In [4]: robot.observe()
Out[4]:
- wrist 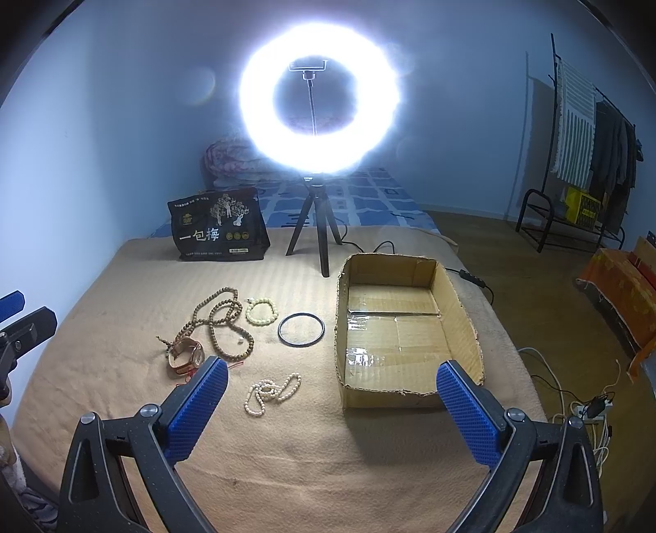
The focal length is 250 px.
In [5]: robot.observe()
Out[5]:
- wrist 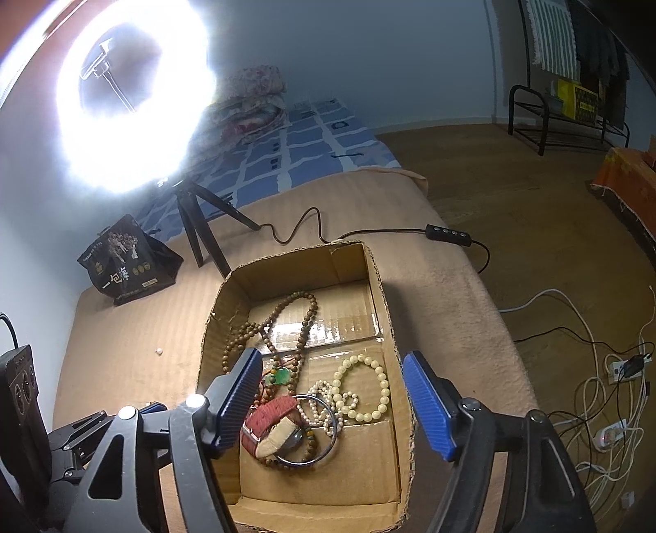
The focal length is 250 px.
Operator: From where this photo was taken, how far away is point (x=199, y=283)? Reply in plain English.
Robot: The camera sees point (x=199, y=283) at a depth of 39.3 centimetres.
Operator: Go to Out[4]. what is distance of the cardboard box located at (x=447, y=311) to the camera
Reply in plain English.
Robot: The estimated depth of the cardboard box located at (x=447, y=311) from the camera is 36.8 centimetres.
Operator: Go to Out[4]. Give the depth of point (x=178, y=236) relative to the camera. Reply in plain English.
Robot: Point (x=178, y=236) is at a depth of 53.2 centimetres.
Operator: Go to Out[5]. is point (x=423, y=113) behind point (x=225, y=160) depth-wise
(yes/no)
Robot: yes
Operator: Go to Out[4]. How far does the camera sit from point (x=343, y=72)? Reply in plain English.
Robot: Relative to the camera, point (x=343, y=72) sits at a depth of 32.0 centimetres.
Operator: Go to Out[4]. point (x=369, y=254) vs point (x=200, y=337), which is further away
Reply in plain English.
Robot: Of point (x=369, y=254) and point (x=200, y=337), the more distant from the viewpoint is point (x=369, y=254).
